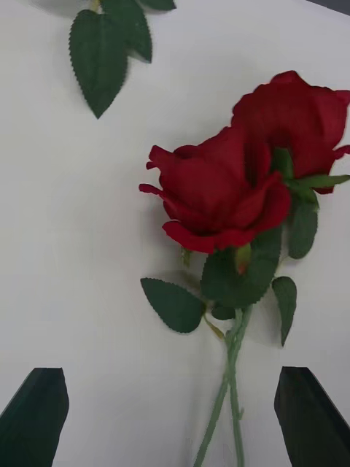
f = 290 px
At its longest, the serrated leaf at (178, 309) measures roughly 53 mm.
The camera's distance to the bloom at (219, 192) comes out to 151 mm.
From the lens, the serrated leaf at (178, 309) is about 214 mm away.
